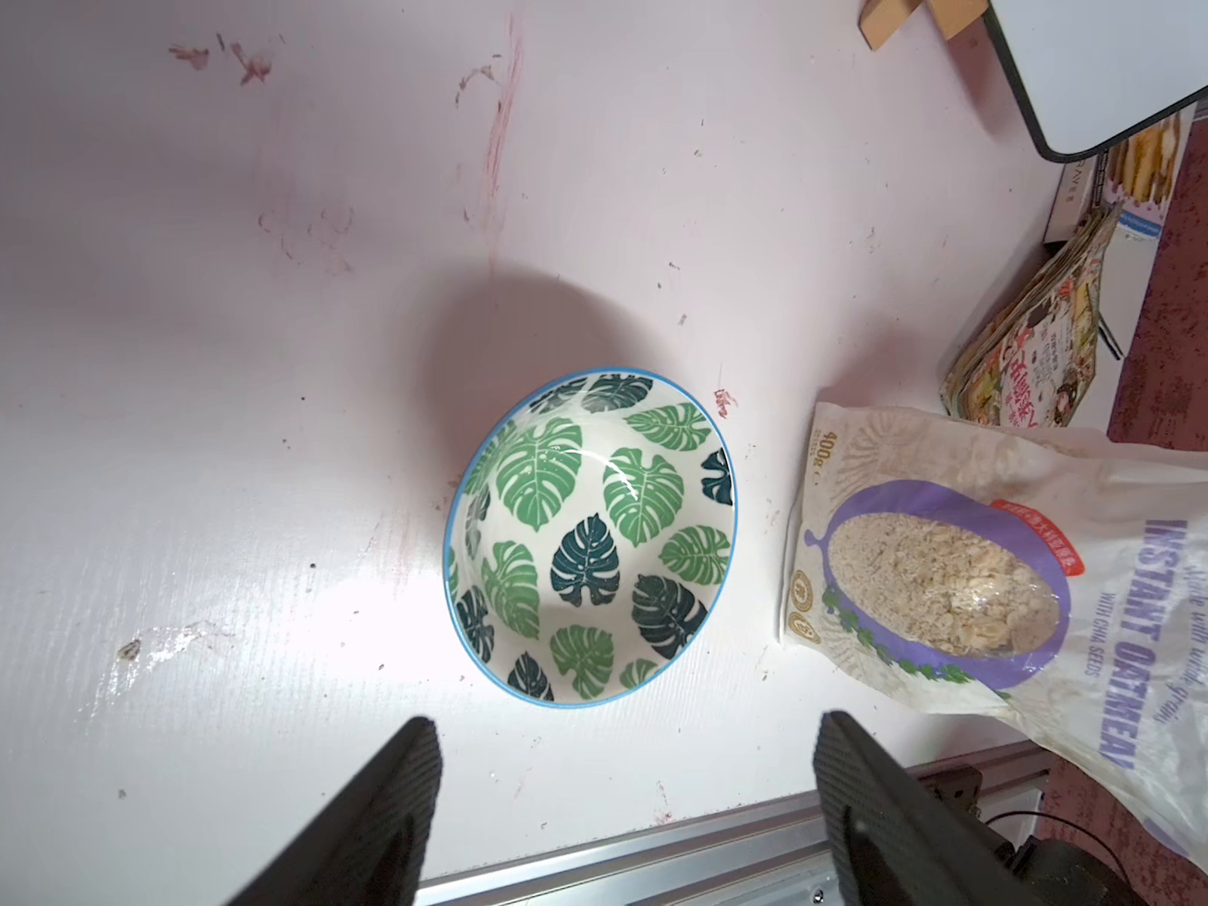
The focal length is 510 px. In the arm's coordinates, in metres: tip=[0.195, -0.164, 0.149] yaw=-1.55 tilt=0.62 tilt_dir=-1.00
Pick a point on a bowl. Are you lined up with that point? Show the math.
Bowl: pixel (596, 511)
Going straight down, the gripper lands at: (478, 559)
Gap right in the picture: about 0.061 m
Gap up in the picture: about 0.002 m
Picture right, in the arm's axes = (cos(yaw), sin(yaw)) = (cos(-1.55), sin(-1.55)) = (0.021, -1.000)
Picture up, in the arm's axes = (-sin(yaw), cos(yaw)) = (1.000, 0.021)
Move = gap right * picture right + gap up * picture up = 0.061 * (0.021, -1.000) + 0.002 * (1.000, 0.021) = (0.003, -0.061) m
New position = tip + move = (0.195, -0.164) + (0.003, -0.061) = (0.198, -0.225) m
Length of the move = sqrt(0.003^2 + (-0.061)^2) = 0.061 m
Lined up (within 0.02 m)? 0.061 >= 0.02, so no
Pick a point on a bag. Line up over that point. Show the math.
Bag: pixel (1068, 583)
Going straight down, the gripper lands at: (478, 559)
Gap right in the picture: about 0.215 m
Gap up in the picture: about -0.020 m
Picture right, in the arm's axes = (cos(yaw), sin(yaw)) = (cos(-1.55), sin(-1.55)) = (0.021, -1.000)
Picture up, in the arm's axes = (-sin(yaw), cos(yaw)) = (1.000, 0.021)
Move = gap right * picture right + gap up * picture up = 0.215 * (0.021, -1.000) + (-0.020) * (1.000, 0.021) = (-0.015, -0.215) m
New position = tip + move = (0.195, -0.164) + (-0.015, -0.215) = (0.180, -0.379) m
Length of the move = sqrt((-0.015)^2 + (-0.215)^2) = 0.216 m
Lined up before moving (within 0.02 m)? 0.216 >= 0.02, so no
